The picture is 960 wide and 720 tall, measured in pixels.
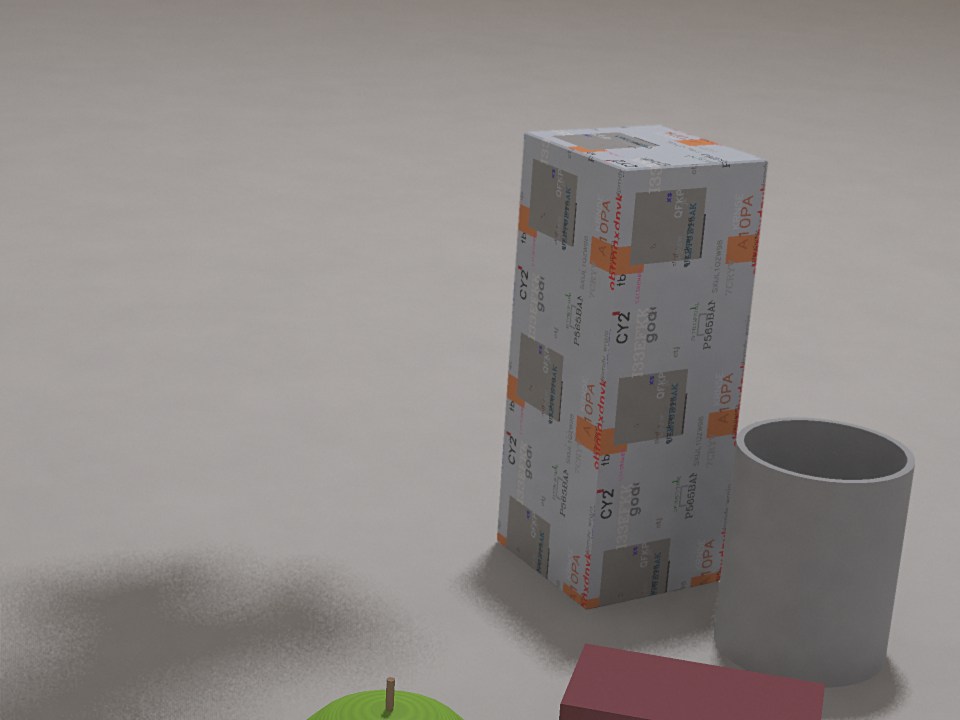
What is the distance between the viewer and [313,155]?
5.121ft

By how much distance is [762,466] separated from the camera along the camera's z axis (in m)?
0.653

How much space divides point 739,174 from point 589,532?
16.0 centimetres

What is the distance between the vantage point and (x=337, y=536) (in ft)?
2.543

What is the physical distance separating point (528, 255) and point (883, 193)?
89.9 cm

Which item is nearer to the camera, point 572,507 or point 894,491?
point 894,491

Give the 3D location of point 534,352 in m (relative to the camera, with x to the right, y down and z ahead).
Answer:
(0.023, -0.003, 0.732)

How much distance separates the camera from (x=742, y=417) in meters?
0.958

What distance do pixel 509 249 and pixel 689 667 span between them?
74.2 cm

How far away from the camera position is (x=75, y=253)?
120.0 cm

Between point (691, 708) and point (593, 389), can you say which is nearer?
point (691, 708)

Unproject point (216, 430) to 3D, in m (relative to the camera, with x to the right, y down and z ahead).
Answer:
(-0.138, 0.037, 0.892)

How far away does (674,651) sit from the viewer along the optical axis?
68.9 centimetres

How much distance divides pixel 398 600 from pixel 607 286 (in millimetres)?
161

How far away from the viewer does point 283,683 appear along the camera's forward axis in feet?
2.120

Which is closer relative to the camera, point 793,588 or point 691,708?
point 691,708

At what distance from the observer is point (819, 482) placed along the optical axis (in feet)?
2.104
